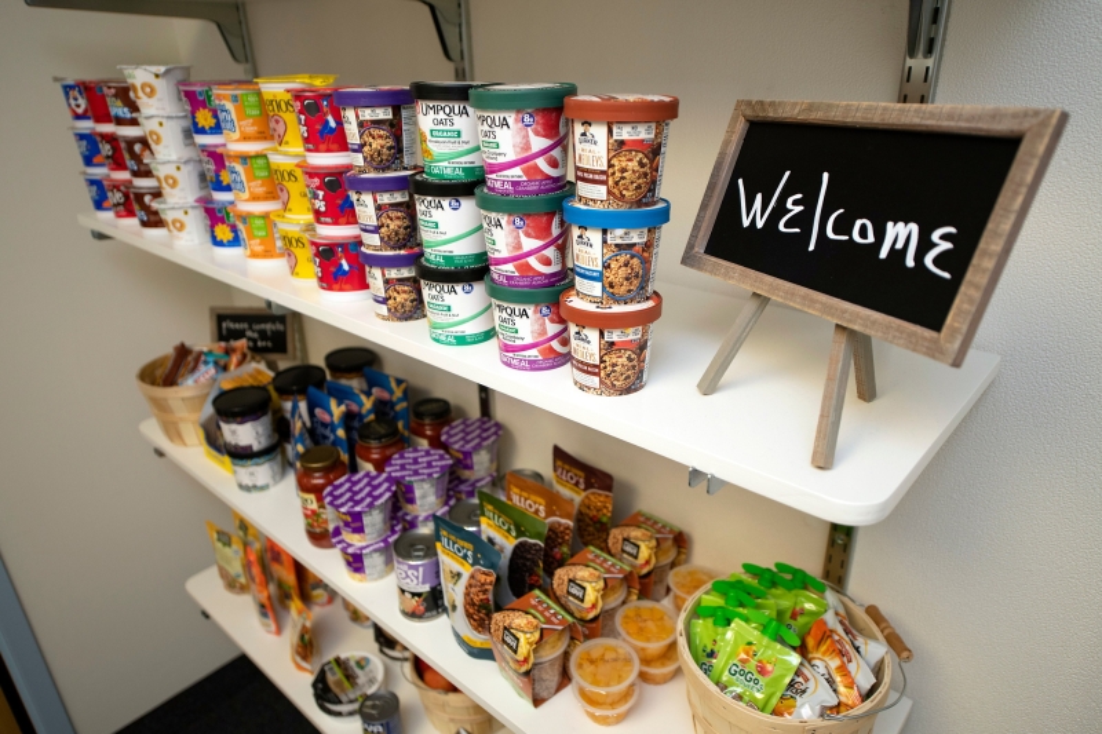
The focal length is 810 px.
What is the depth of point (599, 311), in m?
0.776
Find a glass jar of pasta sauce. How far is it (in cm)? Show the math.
Pixel: (313, 488)
Opposite edges: (314, 544), (321, 446)
Apparent size = sqrt((321 - 314)**2 + (544 - 446)**2) = 98 px
True size ~ 16.0 cm
Depth = focal length * true size / apparent size = 810 * 16.0 / 98 = 132.2 cm
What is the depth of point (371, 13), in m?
1.285
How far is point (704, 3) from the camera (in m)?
0.927
